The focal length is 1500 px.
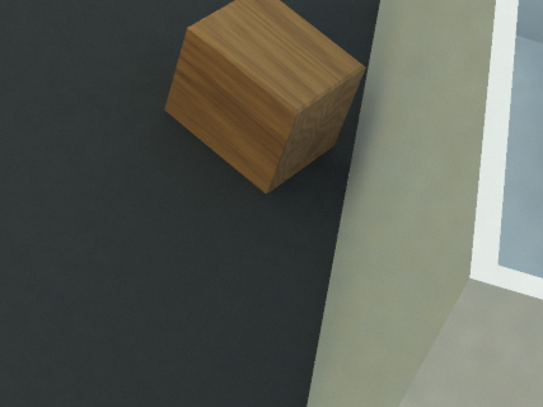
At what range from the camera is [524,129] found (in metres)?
0.582

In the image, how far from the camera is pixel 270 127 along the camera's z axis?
1.678 feet

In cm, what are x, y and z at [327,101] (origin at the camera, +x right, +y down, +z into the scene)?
(1.9, -3.5, 51.6)

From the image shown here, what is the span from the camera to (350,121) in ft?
1.858

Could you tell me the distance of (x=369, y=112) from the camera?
0.540 m

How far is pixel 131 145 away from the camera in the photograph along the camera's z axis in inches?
20.88

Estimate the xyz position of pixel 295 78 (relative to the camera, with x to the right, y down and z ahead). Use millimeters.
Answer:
(8, -43, 510)

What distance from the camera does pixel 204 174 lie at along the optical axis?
1.738ft

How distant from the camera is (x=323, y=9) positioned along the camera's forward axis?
606 mm

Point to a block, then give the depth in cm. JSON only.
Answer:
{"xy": [262, 88], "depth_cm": 50.5}

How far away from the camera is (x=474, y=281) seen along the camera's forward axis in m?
0.293
